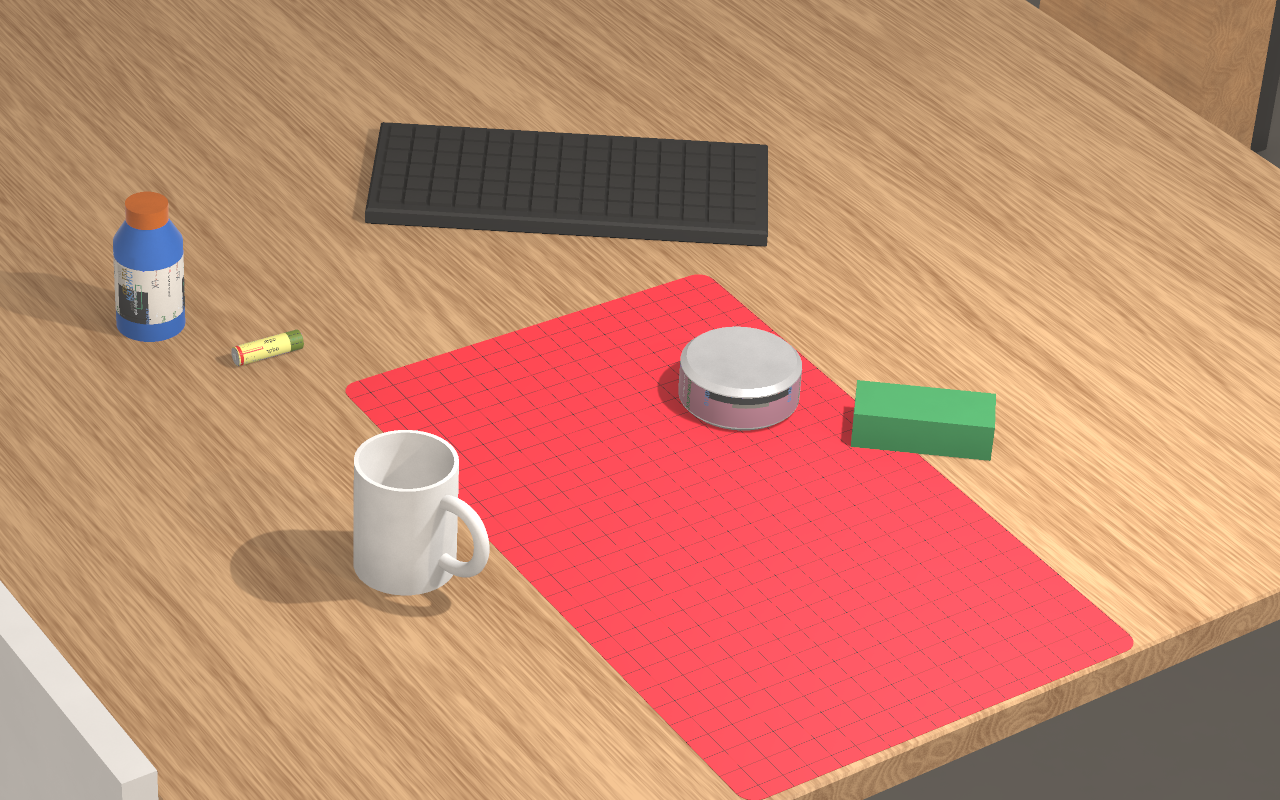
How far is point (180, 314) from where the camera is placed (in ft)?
8.057

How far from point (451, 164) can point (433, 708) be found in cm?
62.0

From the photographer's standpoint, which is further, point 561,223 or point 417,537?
point 561,223

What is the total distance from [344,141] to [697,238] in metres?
0.301

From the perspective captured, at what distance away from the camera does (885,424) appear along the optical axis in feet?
7.794

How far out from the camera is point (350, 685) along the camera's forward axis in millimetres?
2154

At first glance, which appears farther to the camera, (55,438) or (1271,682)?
(1271,682)

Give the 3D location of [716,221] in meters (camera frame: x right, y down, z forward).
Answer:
(0.057, -0.134, 2.593)

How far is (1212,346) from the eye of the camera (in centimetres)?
251.6

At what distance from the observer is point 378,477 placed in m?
2.247

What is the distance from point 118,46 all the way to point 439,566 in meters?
0.747

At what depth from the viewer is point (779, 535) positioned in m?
2.302

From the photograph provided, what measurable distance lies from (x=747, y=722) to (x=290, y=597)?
31.0cm

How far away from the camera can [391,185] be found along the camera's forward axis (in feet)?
8.556

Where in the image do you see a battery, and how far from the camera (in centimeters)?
(267, 347), 243.3 centimeters

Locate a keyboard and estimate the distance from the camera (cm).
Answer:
(569,184), 262.3 cm

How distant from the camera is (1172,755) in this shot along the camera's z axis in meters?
3.572

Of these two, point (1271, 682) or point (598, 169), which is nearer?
point (598, 169)

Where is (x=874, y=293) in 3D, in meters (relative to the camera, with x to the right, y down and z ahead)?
(0.173, -0.078, 2.551)
